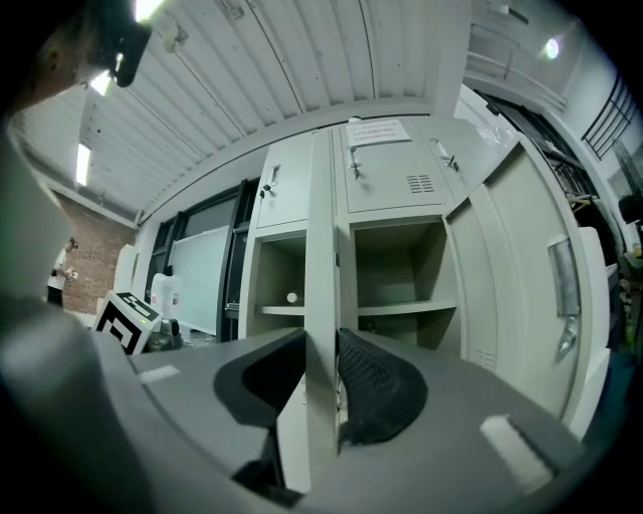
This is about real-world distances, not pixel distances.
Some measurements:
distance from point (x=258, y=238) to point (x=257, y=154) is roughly 59.6 inches
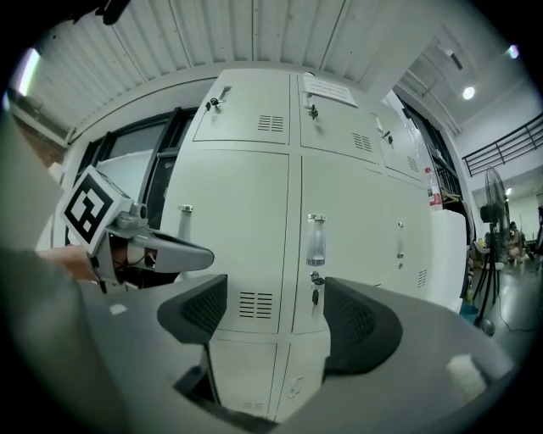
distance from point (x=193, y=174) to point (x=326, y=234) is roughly 13.3 inches
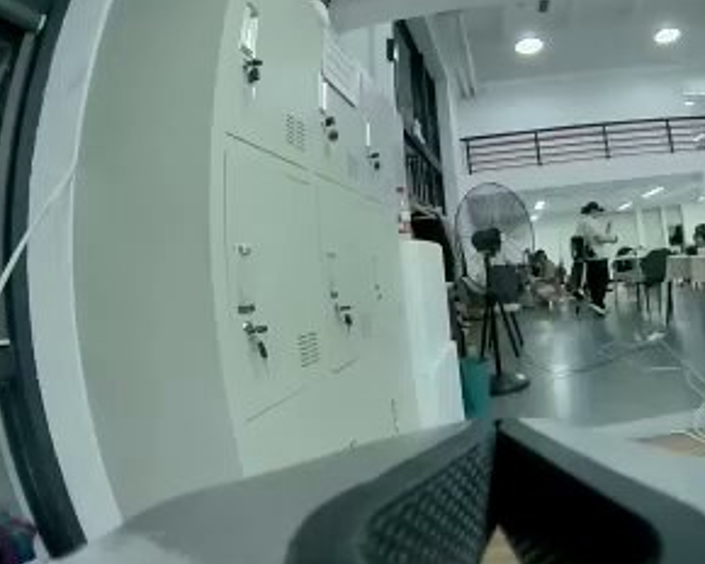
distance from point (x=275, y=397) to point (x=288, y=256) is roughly 10.2 inches
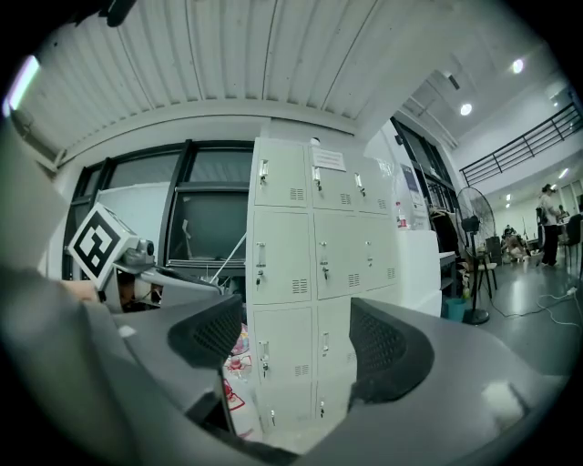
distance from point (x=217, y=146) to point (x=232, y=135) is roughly 12.6 inches
